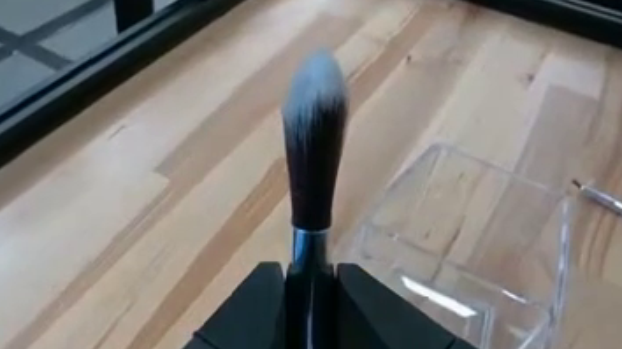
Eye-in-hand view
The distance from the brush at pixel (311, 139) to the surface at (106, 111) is 28 cm.
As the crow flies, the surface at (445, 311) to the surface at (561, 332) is 5 cm.
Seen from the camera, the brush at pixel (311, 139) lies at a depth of 10 cm.
